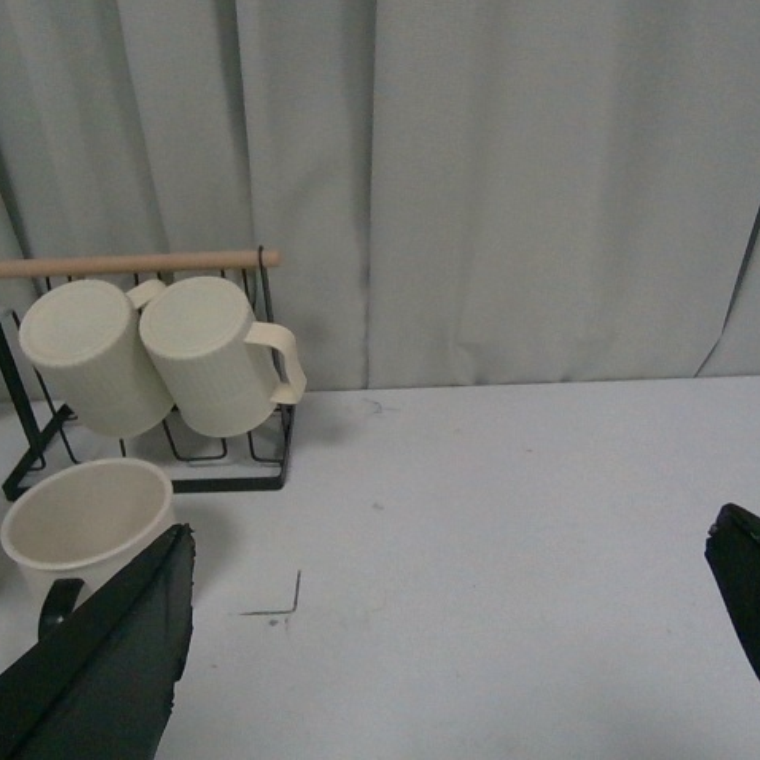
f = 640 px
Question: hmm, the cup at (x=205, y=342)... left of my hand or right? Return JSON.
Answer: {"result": "left"}

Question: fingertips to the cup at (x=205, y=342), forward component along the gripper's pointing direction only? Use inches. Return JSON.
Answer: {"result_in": 11.5}

